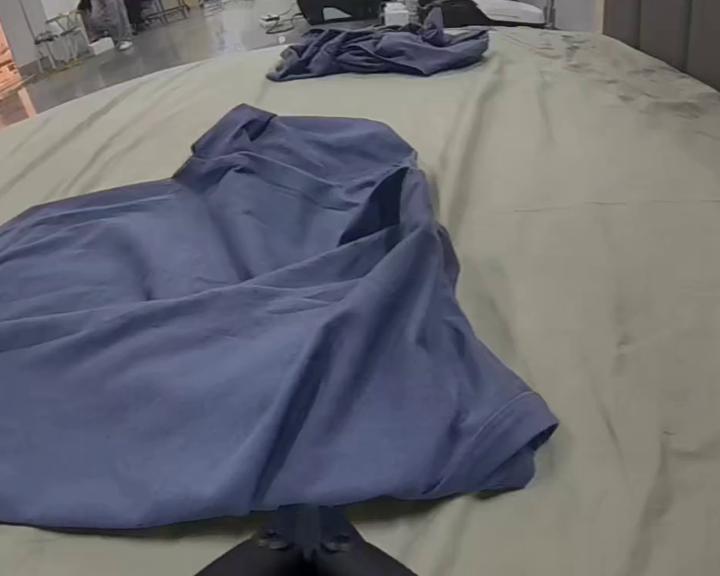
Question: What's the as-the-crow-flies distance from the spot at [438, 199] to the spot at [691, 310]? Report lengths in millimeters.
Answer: 207 millimeters or so.

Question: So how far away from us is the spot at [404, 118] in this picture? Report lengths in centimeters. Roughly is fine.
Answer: 48 centimeters.

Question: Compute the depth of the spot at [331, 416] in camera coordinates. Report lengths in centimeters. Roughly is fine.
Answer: Depth: 19 centimeters.

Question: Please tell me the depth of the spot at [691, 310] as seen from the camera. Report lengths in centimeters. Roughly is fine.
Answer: I'd estimate 25 centimeters.

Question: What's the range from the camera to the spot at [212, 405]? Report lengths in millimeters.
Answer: It's roughly 205 millimeters from the lens.

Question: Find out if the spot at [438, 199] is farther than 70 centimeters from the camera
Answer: Nope

